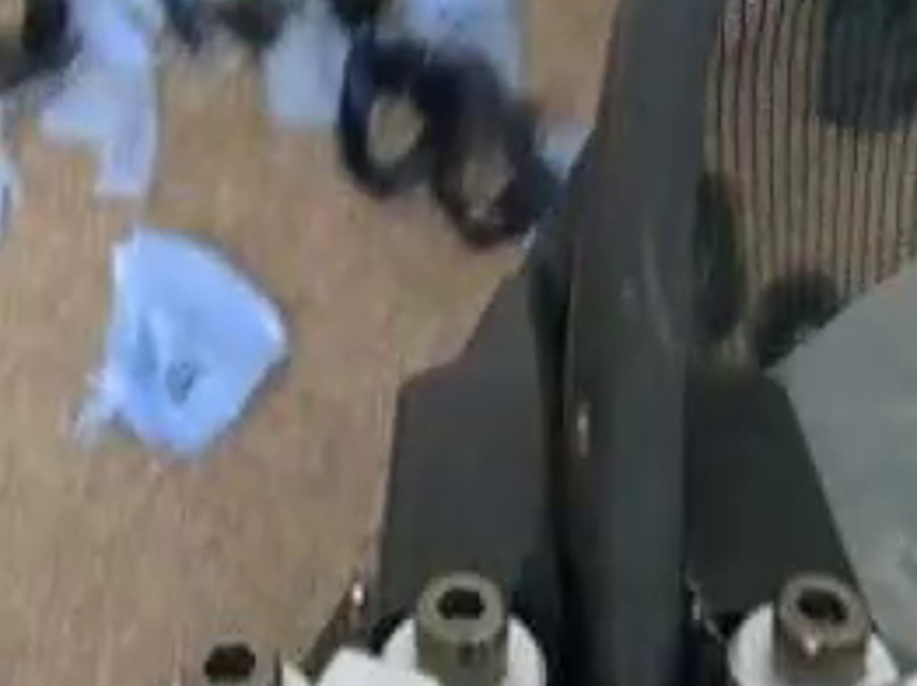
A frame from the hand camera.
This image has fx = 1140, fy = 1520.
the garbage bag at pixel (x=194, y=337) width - 5.5 centimeters
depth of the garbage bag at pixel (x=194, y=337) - 38.6 centimeters
